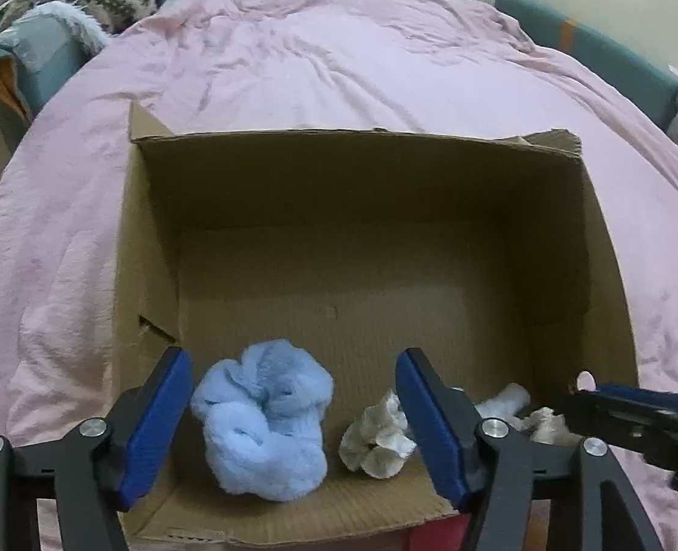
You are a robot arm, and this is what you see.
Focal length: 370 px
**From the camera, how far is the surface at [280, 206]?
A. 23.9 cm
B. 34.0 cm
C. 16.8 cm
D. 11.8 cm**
A

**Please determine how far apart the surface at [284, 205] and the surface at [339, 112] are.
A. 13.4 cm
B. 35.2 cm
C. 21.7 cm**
B

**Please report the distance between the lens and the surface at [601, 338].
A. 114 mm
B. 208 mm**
B

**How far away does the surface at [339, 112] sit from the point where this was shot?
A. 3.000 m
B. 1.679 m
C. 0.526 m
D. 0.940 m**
C

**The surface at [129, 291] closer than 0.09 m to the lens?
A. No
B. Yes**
A

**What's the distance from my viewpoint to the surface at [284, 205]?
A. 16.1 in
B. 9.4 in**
B

